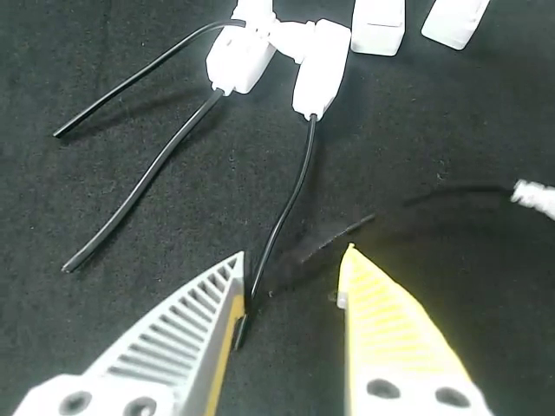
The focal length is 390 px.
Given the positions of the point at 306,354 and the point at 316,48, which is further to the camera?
the point at 316,48

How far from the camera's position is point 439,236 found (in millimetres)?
206

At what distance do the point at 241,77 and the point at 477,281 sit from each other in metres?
0.165

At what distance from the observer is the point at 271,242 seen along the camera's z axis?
0.201m

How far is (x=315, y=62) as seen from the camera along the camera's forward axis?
0.708 feet

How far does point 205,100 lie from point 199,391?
0.604ft

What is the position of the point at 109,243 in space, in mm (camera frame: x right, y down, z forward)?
(-81, 21, 202)

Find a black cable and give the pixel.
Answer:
(279,225)

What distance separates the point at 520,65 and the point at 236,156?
0.188 metres

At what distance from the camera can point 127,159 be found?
0.720 feet

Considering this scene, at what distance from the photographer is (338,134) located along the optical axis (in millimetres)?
227

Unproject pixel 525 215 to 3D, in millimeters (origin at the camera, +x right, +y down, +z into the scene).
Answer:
(137, 7, 211)

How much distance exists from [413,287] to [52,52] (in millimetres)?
251

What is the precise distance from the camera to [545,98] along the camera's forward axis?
0.239 metres

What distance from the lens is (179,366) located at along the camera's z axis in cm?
8.1

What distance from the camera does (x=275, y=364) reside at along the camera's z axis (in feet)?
0.599

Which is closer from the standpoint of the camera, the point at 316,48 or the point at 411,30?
the point at 316,48

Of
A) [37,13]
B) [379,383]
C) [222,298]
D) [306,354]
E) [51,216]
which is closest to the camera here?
[379,383]
